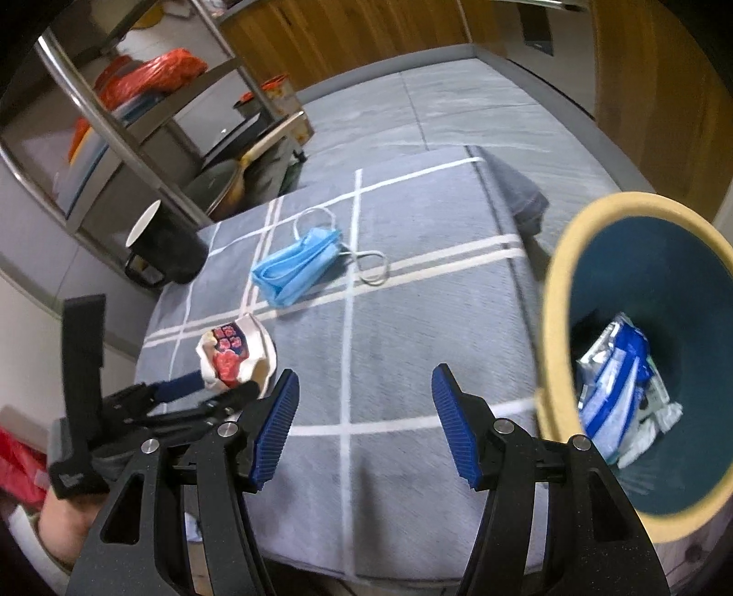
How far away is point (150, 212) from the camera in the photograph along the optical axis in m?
0.291

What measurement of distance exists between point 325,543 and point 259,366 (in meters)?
0.151

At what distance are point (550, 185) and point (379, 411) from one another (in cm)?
59.7

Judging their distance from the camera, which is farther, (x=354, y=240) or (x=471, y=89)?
(x=471, y=89)

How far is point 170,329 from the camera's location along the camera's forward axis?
32.4 centimetres

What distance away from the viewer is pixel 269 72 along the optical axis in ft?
3.624

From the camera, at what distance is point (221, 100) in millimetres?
871

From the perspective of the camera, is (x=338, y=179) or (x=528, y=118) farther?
(x=528, y=118)

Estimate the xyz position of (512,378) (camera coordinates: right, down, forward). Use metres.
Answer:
(0.092, 0.047, 0.157)

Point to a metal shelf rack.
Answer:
(138, 138)

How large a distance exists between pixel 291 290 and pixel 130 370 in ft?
1.951

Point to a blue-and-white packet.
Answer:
(614, 376)

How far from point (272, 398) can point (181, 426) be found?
8.0 centimetres

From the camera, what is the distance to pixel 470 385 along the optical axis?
0.166 m

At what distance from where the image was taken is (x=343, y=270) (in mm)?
256

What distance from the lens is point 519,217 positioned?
327 mm

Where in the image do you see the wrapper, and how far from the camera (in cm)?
[234,355], 22.2 cm

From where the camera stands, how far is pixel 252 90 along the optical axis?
62.8 centimetres

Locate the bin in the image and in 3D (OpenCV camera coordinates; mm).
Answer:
(568,257), at (128, -29, 144)

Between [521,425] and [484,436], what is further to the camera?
[521,425]

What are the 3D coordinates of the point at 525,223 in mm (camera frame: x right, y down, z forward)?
(220, -112, 338)
